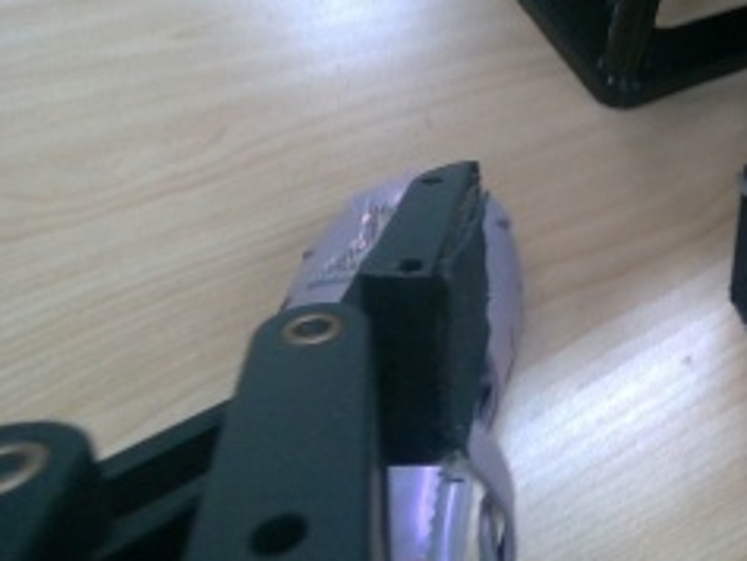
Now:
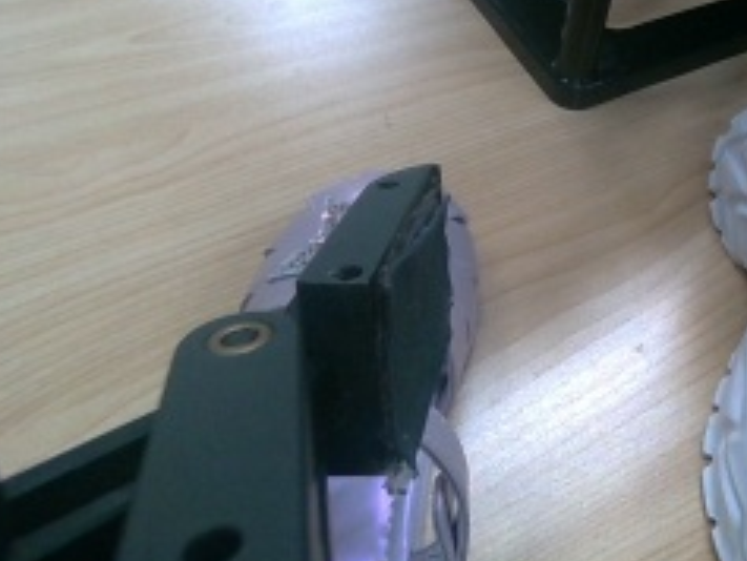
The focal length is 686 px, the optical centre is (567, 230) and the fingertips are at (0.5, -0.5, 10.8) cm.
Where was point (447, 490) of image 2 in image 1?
[493, 513]
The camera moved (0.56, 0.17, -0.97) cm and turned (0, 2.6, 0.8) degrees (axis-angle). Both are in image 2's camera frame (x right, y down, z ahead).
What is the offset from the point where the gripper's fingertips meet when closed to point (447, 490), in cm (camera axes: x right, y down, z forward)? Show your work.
In image 1: (493, 513)
Lens distortion: small
With the camera's turn undone = (493, 513) rotated by (0, -2.6, -0.8) degrees = (465, 516)
Parallax in y = 516 - 490 = 26 px
Pixels from centre = 516 - 230 = 286 px
Depth = (focal length * move down - pixels from centre * move ahead) / parallax = (686 * 0.17 - 286 * (-0.97)) / 26 = (116.62 - (-277.42)) / 26 = 394.04 / 26 = 15.2 cm
Right of the camera = (x - centre x) * depth / focal length = (447 - 567) * 15.2 / 686 = -2.7 cm
Down from the camera = (y - centre y) * depth / focal length = (490 - 230) * 15.2 / 686 = 5.8 cm
From the fingertips = (right, down, depth) - fingertips = (-2.7, 5.8, 15.2) - (0.5, -0.5, 10.8) = (-3.2, 6.3, 4.4) cm
Is that point where the fingertips would close? no
